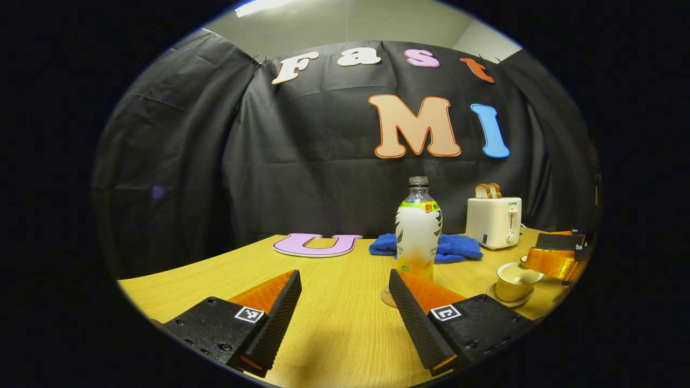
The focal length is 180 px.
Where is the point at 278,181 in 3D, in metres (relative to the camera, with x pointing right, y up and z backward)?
(-0.319, 0.085, -0.760)

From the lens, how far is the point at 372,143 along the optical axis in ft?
2.236

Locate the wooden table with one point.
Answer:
(334, 334)

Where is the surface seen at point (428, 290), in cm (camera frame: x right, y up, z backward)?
(5.4, -7.0, -8.9)

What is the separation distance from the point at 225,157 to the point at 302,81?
0.627 m

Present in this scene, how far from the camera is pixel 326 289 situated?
0.883 ft

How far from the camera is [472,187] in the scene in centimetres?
62.0

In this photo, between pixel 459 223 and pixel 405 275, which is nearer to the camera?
pixel 405 275

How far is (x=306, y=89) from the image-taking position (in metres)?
0.707

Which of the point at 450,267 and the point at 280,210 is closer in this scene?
the point at 450,267

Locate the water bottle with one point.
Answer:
[418,230]

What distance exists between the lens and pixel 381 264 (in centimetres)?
39.1

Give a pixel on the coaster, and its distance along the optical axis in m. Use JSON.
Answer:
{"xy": [385, 297], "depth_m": 0.227}

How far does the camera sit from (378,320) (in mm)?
171

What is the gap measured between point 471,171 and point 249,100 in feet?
4.143

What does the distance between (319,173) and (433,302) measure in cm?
69.9

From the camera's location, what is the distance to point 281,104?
0.739m

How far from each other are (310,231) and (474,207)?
0.692m

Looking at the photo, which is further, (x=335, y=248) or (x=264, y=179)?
(x=264, y=179)

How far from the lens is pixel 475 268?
28.2 centimetres
